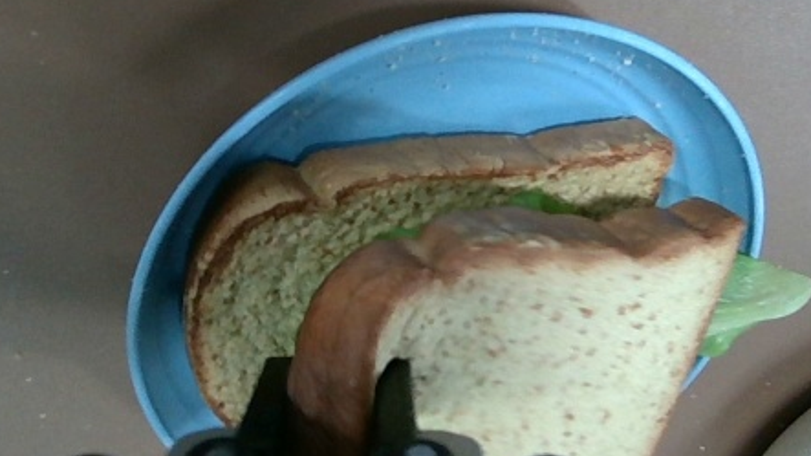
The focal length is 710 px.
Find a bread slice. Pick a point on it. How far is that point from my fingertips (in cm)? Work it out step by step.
Where the fingertips would meet: pixel (336, 399), depth ≈ 16.4 cm
Bread slice: pixel (284, 224), depth ≈ 19.0 cm
Ahead = object depth - fingertip depth = 19.0 - 16.4 = 2.6 cm
Right of the fingertips ≈ -1.5 cm
Down from the fingertips ≈ -3.7 cm
Total distance = sqrt(ahead^2 + right^2 + down^2) = sqrt(2.6^2 + (-1.5)^2 + (-3.7)^2) = 4.8 cm
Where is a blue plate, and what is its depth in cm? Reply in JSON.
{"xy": [498, 72], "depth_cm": 20.0}
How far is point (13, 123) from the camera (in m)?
0.185
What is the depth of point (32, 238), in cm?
20.4
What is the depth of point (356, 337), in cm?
13.5
